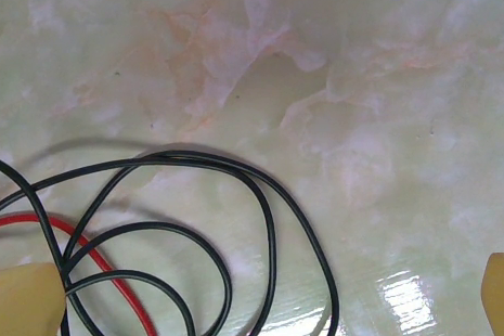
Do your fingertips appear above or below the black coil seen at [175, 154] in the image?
Below
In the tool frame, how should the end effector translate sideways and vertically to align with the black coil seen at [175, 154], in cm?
Left: 4.0 cm, then down: 2.0 cm
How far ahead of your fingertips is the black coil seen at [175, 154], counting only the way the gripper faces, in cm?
Approx. 9.0 cm
